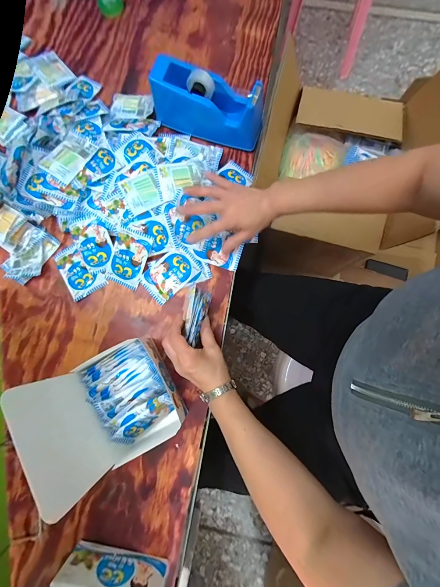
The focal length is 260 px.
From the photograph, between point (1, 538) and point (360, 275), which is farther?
point (360, 275)

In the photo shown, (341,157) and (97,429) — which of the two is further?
(341,157)

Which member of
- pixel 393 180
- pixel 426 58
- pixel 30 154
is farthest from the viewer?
pixel 426 58

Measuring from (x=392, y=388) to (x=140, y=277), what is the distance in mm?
406

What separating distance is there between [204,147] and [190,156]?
0.04 m

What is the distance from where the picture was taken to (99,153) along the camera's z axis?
1.595 feet

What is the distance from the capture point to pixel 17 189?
0.46 metres

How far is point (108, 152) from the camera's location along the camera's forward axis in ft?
1.60

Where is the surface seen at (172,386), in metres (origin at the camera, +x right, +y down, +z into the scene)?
(-0.076, 0.147, 0.423)

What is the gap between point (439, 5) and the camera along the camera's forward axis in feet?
4.48

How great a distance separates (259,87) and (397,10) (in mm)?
1760

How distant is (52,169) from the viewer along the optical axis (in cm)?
46.6

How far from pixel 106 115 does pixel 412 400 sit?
667mm

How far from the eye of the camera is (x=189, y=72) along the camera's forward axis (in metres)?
0.47

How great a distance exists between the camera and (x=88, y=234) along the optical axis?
477mm

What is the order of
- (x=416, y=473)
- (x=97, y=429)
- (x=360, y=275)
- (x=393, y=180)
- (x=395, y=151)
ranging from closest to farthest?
(x=416, y=473), (x=393, y=180), (x=97, y=429), (x=395, y=151), (x=360, y=275)

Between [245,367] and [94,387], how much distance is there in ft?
2.36

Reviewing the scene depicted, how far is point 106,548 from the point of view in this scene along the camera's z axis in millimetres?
417

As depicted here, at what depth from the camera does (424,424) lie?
19.1cm

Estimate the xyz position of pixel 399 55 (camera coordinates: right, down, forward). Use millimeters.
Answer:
(941, -1253, 1348)

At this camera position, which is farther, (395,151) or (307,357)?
(395,151)

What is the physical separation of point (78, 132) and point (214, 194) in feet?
0.98

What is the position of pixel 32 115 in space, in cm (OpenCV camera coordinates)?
(-40.2, -38.1, 56.3)
